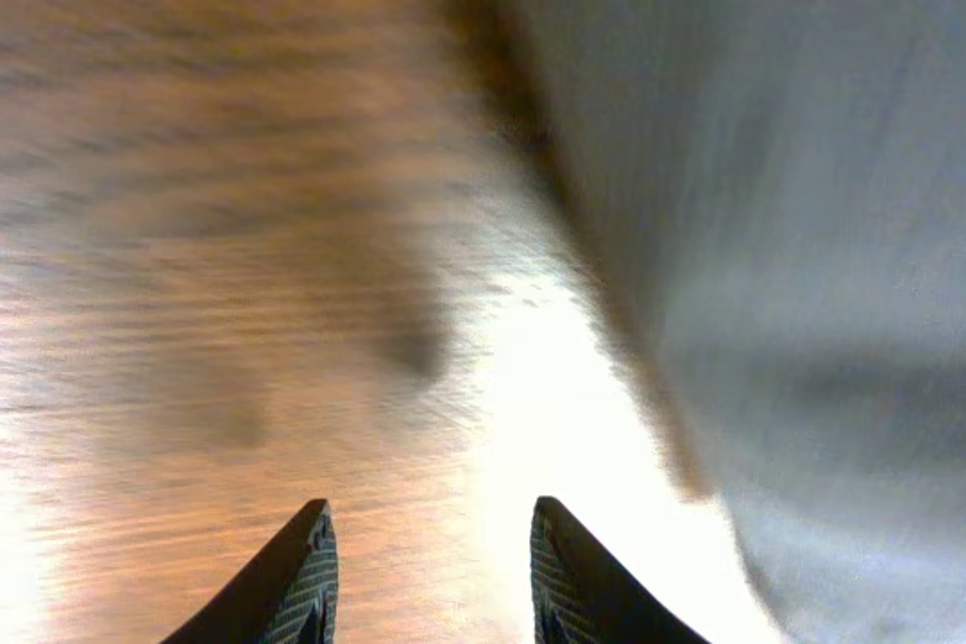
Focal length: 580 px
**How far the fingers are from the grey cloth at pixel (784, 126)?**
8.7cm

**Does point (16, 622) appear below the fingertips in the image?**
yes

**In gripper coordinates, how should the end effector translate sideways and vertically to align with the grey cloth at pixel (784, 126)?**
5.7cm right / 6.0cm up

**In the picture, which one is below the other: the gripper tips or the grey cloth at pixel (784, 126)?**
the gripper tips

